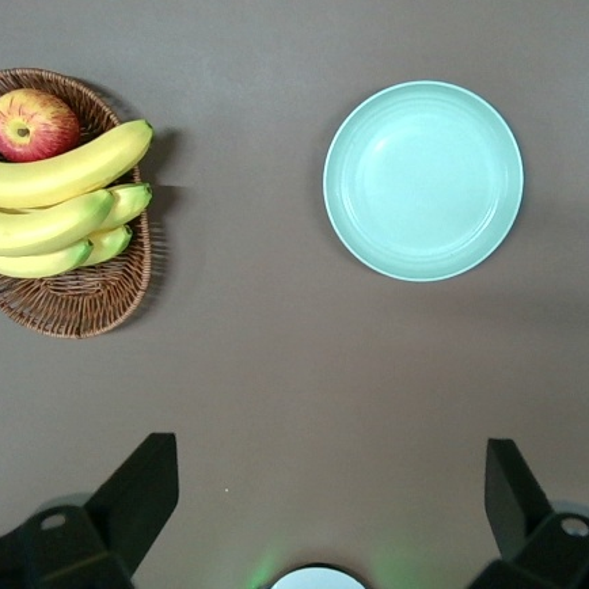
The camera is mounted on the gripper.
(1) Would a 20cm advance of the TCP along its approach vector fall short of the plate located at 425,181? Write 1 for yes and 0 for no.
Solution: 1
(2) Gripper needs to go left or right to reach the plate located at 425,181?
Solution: Right.
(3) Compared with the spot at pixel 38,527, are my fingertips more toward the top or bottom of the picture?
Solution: Top.
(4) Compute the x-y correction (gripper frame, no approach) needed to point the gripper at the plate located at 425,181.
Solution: Right by 7.2cm and up by 12.0cm.
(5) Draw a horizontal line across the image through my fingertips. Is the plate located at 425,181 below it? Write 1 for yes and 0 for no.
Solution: 0.
